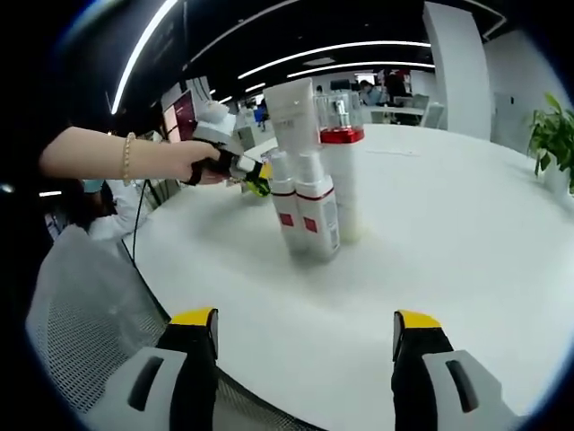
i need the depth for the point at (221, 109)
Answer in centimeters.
25.0 cm

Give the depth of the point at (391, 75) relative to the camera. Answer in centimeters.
288.4 cm

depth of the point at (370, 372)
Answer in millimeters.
102 mm

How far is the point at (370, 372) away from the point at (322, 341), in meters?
0.049 m

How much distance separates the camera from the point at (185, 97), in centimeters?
56.9 cm

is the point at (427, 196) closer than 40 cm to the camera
yes

